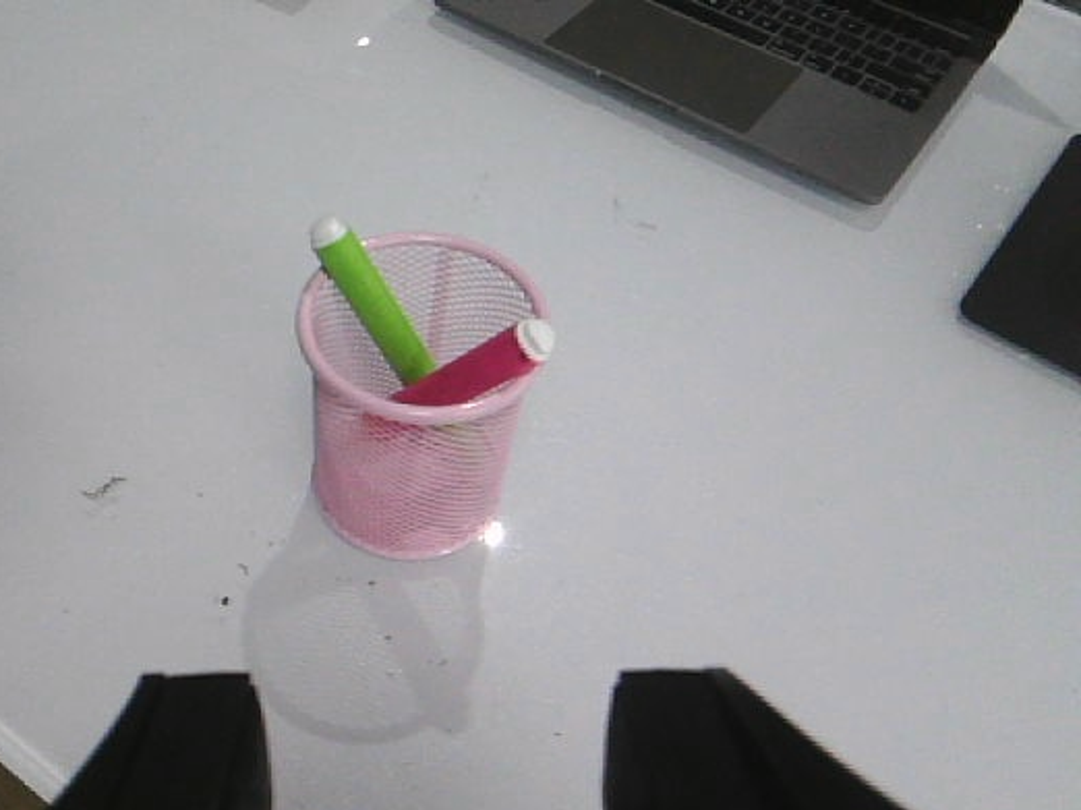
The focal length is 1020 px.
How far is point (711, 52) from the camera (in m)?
0.630
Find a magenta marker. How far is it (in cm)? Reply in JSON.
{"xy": [516, 351], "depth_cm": 33.5}
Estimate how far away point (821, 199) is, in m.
0.569
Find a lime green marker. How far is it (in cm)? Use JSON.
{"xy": [338, 247], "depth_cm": 35.5}
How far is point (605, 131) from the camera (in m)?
0.592
